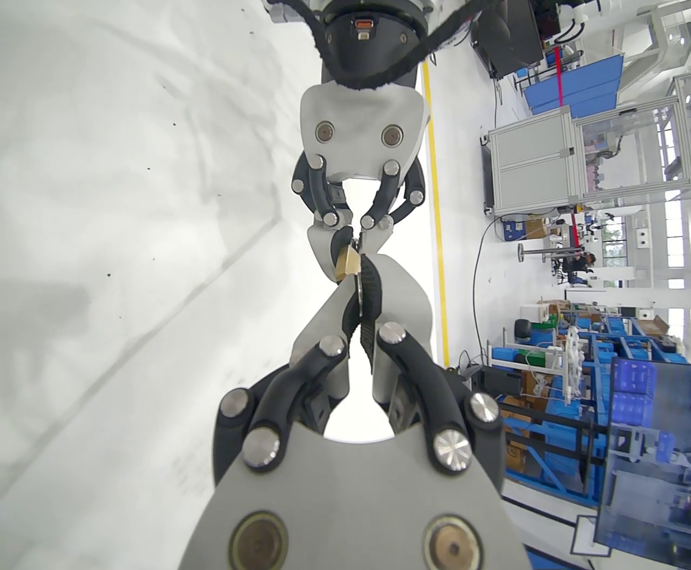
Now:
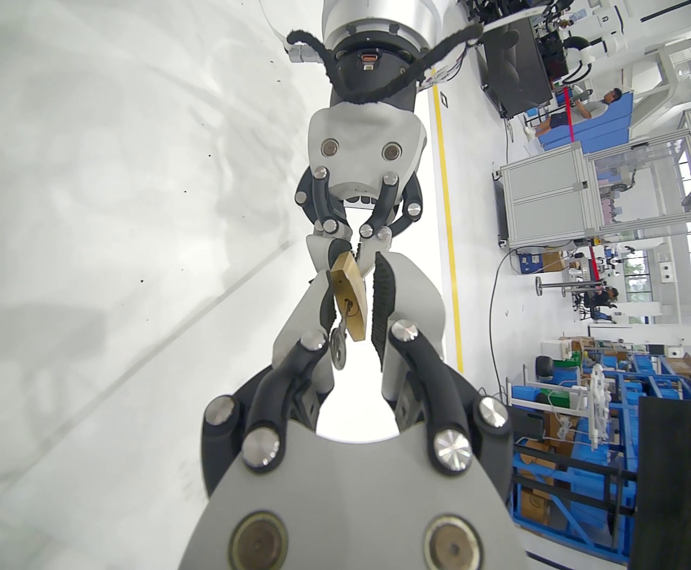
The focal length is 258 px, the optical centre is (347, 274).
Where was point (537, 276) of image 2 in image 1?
[520, 243]
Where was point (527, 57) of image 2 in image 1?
[519, 12]
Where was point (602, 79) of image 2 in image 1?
[593, 39]
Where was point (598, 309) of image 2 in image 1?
[575, 273]
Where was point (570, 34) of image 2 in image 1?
out of view
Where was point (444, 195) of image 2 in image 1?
[431, 161]
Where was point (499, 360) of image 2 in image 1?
[480, 324]
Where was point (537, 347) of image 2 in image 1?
[516, 311]
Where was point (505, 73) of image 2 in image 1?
[496, 29]
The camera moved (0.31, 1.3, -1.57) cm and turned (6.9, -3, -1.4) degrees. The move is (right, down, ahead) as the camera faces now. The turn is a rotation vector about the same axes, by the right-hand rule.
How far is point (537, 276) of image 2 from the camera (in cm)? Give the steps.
In image 1: (520, 243)
Lens distortion: small
With the camera's turn undone = (520, 243) rotated by (-6.9, 3, 1.4) degrees = (539, 278)
Shift in x = 539 - 537 = 2 px, too small to triangulate
Depth by eye ~ 388.1 cm
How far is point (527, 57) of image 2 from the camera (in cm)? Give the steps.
In image 1: (519, 12)
Lens distortion: too large to triangulate
Depth by eye ~ 271.0 cm
